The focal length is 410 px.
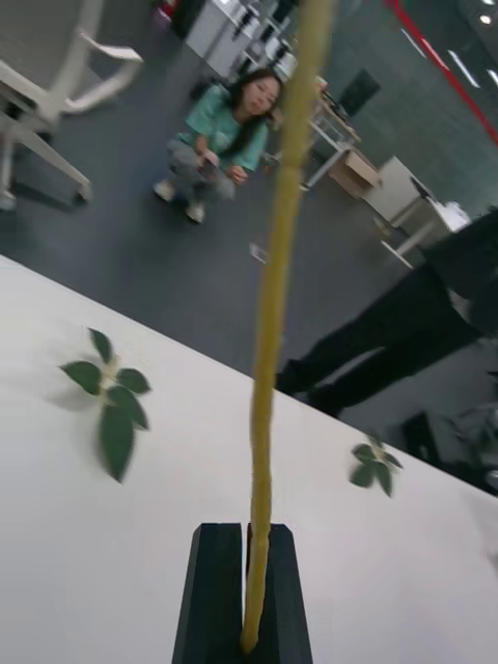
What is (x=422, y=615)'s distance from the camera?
0.543 meters

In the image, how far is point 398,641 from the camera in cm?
48.9

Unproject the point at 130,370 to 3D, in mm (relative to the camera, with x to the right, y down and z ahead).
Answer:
(-131, 44, 459)

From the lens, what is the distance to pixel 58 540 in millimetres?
321

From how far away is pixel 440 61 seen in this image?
4.280 m

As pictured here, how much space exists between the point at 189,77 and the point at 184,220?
2.529 meters

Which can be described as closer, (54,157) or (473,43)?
(54,157)

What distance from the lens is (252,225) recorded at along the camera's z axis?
2775 mm

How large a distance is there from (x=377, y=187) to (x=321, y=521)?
5233 mm

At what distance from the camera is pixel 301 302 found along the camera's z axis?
253.8cm

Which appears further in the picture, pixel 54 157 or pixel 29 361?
pixel 54 157

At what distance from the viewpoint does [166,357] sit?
20.49 inches

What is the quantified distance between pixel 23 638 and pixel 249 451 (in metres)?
0.292

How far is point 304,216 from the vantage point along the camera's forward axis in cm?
364.4

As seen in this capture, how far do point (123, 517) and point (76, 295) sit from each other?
10.22 inches

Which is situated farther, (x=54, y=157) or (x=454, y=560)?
(x=54, y=157)

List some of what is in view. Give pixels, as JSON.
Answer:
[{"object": "flower stem", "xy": [274, 312]}]

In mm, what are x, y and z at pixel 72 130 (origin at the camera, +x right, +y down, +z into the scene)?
(-888, -1030, 2051)
